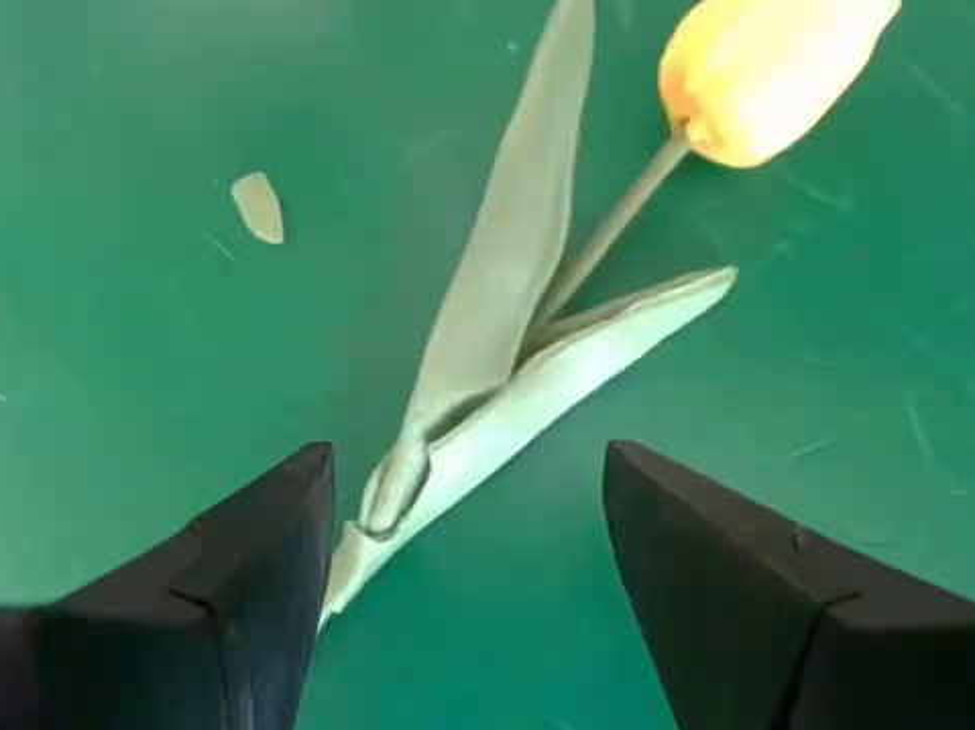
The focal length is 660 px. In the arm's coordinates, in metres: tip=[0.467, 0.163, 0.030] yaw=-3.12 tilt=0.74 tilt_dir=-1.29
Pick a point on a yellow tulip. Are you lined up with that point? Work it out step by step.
Yellow tulip: at (770, 72)
Going straight down, the gripper lands at: (485, 489)
Error right in the picture ≈ 0.058 m
Error up in the picture ≈ 0.073 m
Picture right, in the arm's axes = (cos(yaw), sin(yaw)) = (cos(-3.12), sin(-3.12)) = (-1.000, -0.022)
Picture up, in the arm's axes = (-sin(yaw), cos(yaw)) = (0.022, -1.000)
Move = error right × picture right + error up × picture up = 0.058 × (-1.000, -0.022) + 0.073 × (0.022, -1.000) = (-0.056, -0.074) m
Goal = tip + move = (0.467, 0.163) + (-0.056, -0.074) = (0.411, 0.089) m
Length of the move = √((-0.056)² + (-0.074)²) = 0.093 m
Lined up (within 0.02 m)? 0.093 ≥ 0.02, so no
